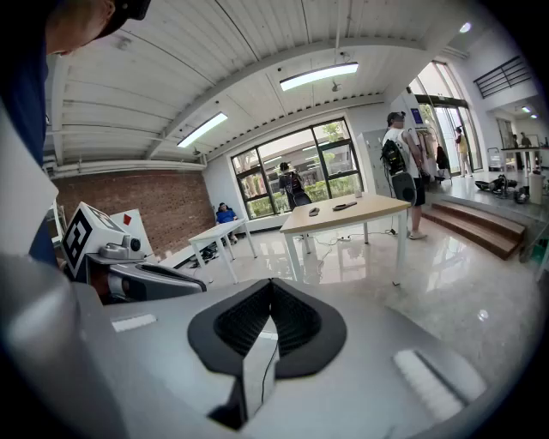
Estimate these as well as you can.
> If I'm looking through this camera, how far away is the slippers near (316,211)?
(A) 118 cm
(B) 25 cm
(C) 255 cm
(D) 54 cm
A
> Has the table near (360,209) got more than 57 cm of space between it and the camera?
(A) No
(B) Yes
B
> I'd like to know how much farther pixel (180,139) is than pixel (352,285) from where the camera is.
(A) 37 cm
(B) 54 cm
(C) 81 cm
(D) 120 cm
D
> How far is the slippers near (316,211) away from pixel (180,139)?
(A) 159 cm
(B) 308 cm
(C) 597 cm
B
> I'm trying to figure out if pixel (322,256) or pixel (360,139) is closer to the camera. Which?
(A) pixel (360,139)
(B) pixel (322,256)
B
